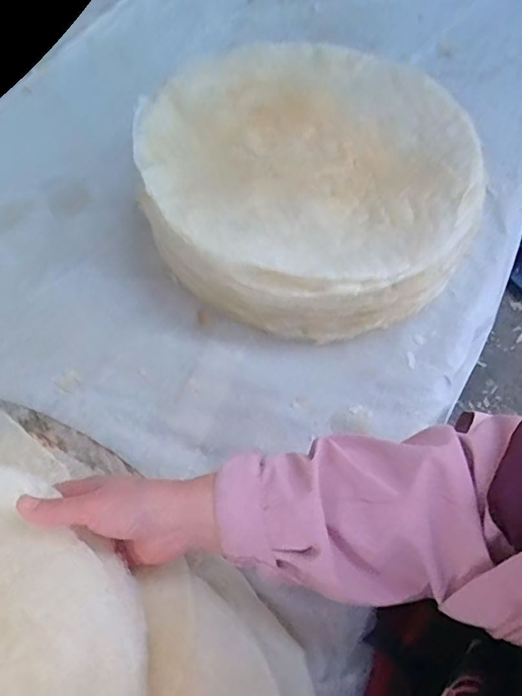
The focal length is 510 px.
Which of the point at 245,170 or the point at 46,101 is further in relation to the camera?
the point at 46,101

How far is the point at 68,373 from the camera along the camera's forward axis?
20.98 inches

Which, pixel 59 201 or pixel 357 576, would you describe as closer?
pixel 357 576

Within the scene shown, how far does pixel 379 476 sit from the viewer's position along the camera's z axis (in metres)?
0.327

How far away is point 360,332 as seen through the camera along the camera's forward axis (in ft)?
1.804

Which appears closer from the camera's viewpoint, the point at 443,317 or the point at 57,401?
the point at 57,401

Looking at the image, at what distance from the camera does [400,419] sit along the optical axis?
51.2cm

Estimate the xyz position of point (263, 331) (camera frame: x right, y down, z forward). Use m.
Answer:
(0.002, -0.017, 0.544)

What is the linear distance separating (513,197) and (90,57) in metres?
0.660

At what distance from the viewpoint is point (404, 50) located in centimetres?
84.2

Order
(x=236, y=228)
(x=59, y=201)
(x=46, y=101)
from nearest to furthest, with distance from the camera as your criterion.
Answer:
(x=236, y=228) < (x=59, y=201) < (x=46, y=101)

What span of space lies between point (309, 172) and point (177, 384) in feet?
0.855

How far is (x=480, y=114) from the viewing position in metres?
0.827

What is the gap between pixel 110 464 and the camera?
0.461 metres

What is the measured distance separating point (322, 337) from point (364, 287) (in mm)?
82

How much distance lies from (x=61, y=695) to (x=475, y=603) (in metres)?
0.263

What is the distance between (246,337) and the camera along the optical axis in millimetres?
545

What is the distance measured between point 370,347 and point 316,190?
0.567 feet

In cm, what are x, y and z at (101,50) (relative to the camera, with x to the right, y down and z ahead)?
(-25.0, -46.5, 80.2)

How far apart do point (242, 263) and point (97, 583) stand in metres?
0.287

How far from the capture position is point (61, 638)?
34.4 centimetres

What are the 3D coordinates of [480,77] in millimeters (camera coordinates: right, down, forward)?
(354, -438, 830)

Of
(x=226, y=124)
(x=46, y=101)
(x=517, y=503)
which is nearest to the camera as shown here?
(x=517, y=503)
